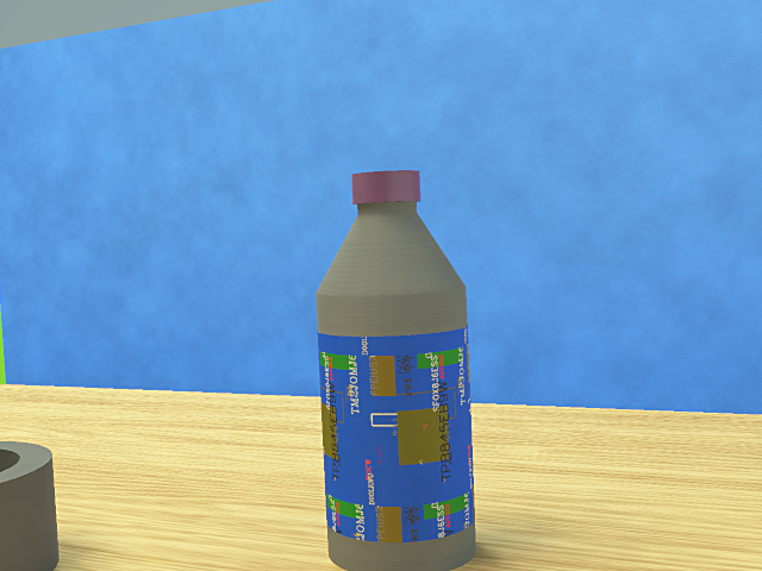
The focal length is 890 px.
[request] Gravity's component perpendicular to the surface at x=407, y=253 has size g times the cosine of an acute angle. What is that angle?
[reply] 59 degrees
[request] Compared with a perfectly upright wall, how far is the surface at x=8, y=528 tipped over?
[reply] 0 degrees
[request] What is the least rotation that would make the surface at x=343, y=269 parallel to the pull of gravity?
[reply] 31 degrees
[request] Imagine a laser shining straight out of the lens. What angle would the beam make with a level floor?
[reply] 3 degrees
